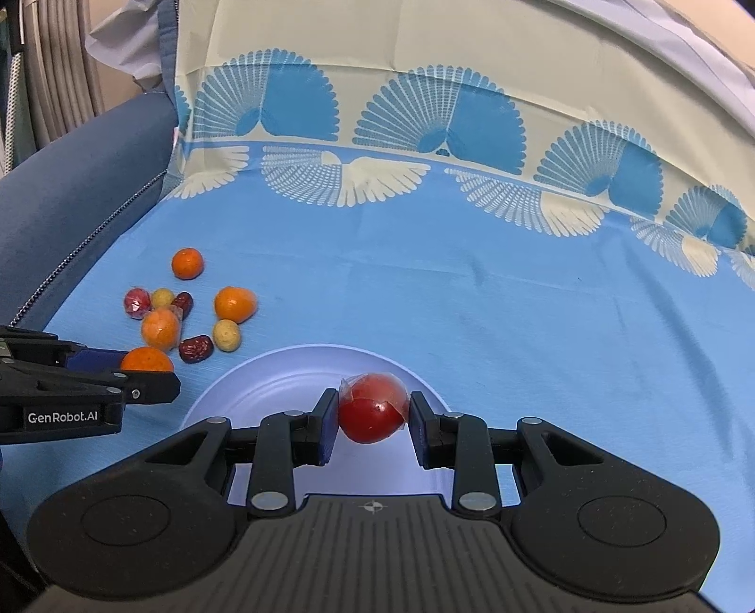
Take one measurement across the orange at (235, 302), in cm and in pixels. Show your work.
Actual span ≈ 3.0 cm
Edge pixels: (231, 320), (240, 287)
Span in pixels = √((240 − 231)² + (320 − 287)²) = 34 px
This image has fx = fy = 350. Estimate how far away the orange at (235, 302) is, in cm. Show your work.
Depth = focal length × actual span / span in pixels = 350 × 3.0 / 34 = 30.9 cm
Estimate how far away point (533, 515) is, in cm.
5.0
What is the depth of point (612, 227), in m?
0.452
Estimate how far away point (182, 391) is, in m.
0.260
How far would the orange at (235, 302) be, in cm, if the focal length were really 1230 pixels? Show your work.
Depth = focal length × actual span / span in pixels = 1230 × 3.0 / 34 = 108.5 cm
